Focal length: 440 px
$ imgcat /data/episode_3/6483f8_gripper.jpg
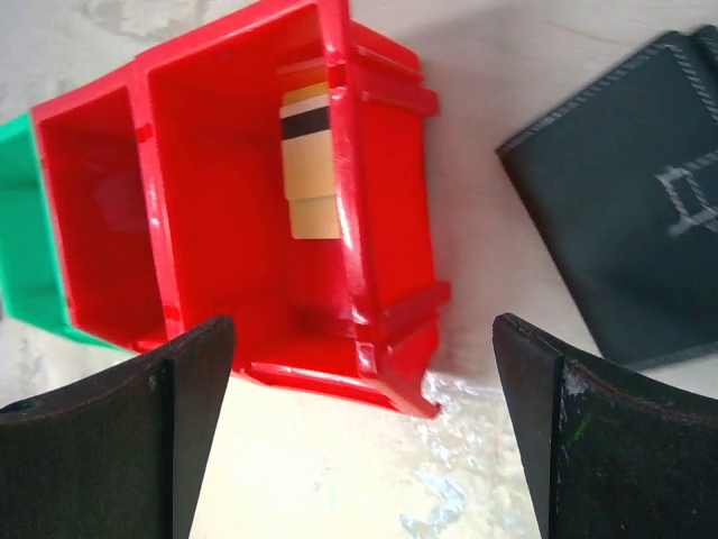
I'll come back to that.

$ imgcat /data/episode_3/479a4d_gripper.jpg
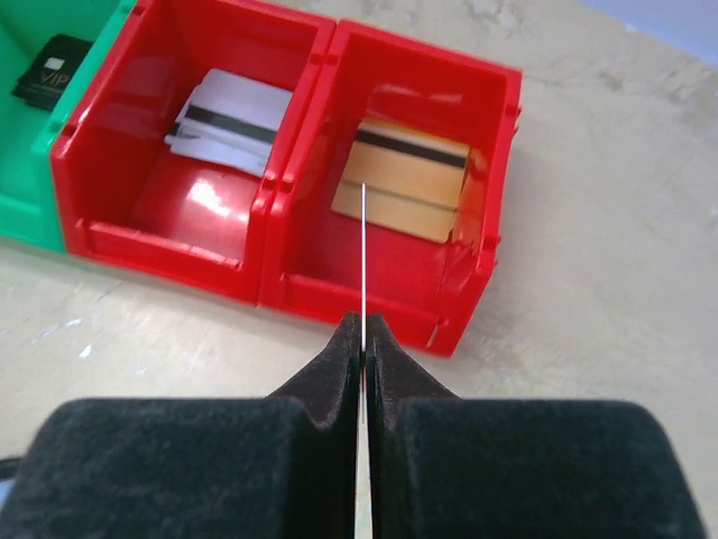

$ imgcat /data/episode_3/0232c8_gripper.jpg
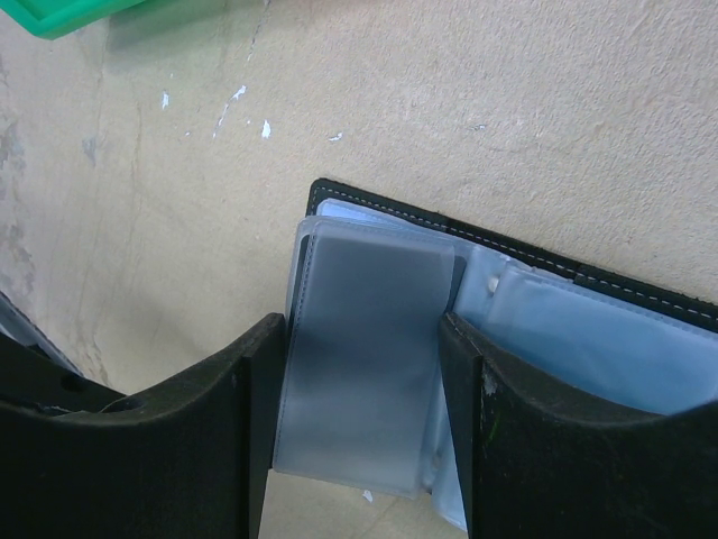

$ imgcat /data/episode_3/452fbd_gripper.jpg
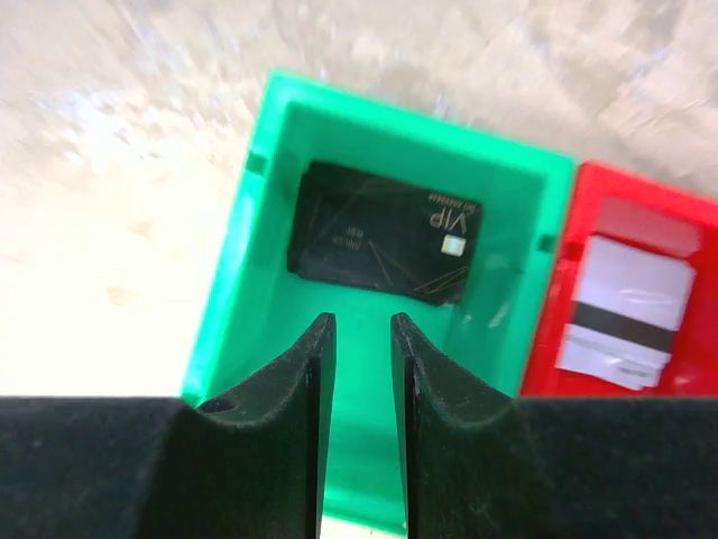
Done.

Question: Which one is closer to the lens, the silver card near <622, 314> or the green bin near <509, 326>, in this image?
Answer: the green bin

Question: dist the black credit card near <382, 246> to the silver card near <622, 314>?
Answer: 0.133 m

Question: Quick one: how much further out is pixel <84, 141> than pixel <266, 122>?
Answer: 0.071 m

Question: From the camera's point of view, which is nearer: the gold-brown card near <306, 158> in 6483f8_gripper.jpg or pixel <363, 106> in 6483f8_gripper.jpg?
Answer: pixel <363, 106> in 6483f8_gripper.jpg

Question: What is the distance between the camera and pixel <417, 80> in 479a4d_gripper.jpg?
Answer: 0.291 m

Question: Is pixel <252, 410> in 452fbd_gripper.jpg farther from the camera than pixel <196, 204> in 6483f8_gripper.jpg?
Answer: no

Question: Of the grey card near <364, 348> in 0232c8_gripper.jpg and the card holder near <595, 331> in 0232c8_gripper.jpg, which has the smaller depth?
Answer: the card holder

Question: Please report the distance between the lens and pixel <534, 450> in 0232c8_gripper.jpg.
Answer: 0.066 m

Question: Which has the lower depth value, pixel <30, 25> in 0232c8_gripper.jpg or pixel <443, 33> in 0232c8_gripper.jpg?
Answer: pixel <443, 33> in 0232c8_gripper.jpg

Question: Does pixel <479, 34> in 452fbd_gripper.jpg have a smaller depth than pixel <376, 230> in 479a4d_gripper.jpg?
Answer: yes

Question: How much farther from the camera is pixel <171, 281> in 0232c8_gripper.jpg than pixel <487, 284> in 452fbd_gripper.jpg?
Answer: 0.044 m

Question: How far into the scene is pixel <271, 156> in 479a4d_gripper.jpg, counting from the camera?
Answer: 0.240 m

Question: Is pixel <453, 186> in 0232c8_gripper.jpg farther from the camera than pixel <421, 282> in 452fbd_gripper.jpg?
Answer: no

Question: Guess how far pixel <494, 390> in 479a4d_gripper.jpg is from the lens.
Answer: 0.289 m

